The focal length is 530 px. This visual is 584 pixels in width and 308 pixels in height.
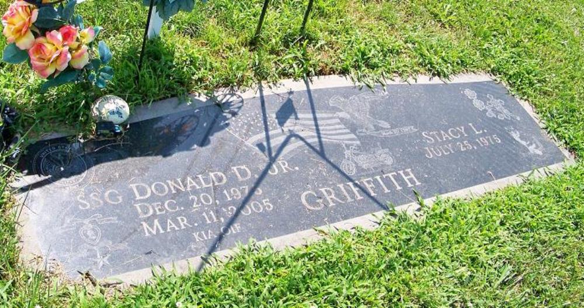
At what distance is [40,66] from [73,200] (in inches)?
25.9

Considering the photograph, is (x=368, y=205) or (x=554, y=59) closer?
(x=368, y=205)

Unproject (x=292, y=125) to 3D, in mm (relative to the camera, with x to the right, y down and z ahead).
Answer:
(2, -176, 3236)

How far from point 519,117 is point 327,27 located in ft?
5.23

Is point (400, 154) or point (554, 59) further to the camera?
point (554, 59)

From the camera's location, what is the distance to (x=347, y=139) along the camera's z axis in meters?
3.29

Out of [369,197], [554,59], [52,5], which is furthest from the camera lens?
[554,59]

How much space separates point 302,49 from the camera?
376 cm

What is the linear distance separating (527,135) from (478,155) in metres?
0.56

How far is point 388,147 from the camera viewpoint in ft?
11.0

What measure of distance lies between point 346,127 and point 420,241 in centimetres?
86

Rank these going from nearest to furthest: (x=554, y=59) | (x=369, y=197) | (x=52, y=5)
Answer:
(x=52, y=5) → (x=369, y=197) → (x=554, y=59)

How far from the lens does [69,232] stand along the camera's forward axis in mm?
2475

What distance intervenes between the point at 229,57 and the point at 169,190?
116 centimetres

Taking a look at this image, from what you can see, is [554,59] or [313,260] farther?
[554,59]

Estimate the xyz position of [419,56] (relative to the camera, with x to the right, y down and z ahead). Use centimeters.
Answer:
(97, -74, 403)

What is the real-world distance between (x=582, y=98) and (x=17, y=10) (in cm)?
410

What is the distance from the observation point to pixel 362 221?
9.74 feet

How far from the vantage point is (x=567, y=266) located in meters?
3.02

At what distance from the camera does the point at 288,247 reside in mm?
2727

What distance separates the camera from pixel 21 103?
9.52 ft

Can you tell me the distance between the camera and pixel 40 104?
290cm

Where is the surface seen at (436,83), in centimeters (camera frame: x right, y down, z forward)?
(107, -52, 391)
